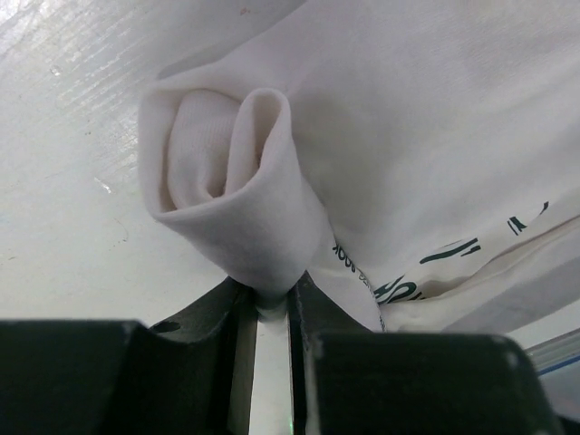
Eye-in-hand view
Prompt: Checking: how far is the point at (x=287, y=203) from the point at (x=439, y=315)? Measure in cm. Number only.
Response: 13.8

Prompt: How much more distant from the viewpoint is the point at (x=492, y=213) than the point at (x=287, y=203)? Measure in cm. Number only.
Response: 5.1

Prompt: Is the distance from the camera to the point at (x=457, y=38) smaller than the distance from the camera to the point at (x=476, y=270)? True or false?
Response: True.

